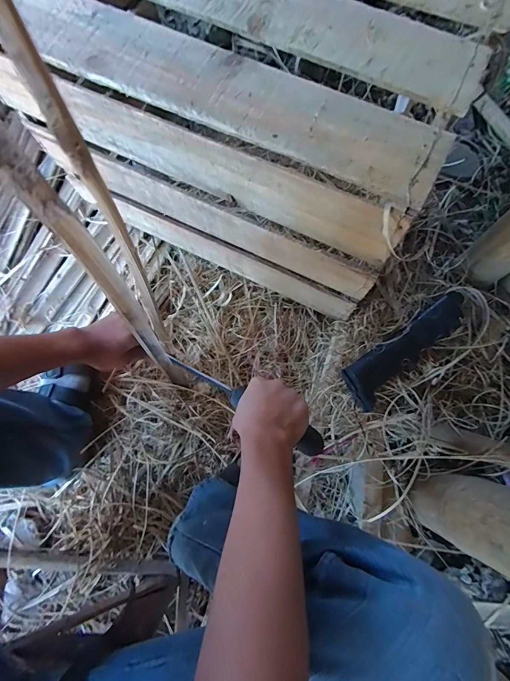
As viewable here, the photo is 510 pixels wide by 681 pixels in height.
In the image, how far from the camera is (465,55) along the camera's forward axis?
357 mm

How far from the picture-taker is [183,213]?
542 mm

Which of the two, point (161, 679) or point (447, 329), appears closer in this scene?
point (161, 679)

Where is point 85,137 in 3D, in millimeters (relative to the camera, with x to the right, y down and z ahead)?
(-230, -277, 464)

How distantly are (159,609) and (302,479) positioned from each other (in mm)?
285

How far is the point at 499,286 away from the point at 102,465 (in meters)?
0.839

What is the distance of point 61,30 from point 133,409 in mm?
550

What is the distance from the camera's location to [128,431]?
24.95 inches

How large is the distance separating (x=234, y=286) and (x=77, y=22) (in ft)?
1.472

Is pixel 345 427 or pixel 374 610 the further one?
pixel 345 427

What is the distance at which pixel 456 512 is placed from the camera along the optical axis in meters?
0.447

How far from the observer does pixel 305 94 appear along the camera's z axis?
0.352 meters

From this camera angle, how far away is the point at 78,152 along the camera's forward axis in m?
0.189

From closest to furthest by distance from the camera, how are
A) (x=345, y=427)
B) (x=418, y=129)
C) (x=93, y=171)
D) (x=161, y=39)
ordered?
(x=93, y=171) → (x=418, y=129) → (x=161, y=39) → (x=345, y=427)

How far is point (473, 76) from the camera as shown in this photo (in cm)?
35.4

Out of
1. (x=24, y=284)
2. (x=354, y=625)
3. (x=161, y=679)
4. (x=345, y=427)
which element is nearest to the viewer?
(x=354, y=625)

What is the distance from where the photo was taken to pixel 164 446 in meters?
0.633

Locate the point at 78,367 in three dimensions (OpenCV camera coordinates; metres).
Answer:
(-0.335, 0.052, 0.644)

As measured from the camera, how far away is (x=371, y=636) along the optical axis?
0.247 metres

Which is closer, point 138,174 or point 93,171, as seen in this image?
point 93,171

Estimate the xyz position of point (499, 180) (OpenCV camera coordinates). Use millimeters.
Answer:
(556, -364, 775)

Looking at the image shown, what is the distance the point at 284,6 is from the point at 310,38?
5.4 centimetres

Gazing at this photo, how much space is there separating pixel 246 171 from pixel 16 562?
2.473 feet
